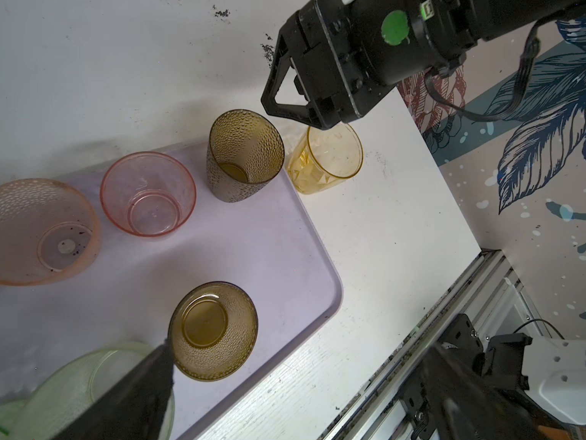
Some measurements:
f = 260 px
[request] Please report the left/right offset of the tray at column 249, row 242 from the gripper. Measure in centimetres. Format: JSON Positive means right.
[reply] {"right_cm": -5.9}
[request] how far ahead along the gripper direction is the tray
Measure in centimetres. Format: JSON
[reply] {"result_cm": 22.0}
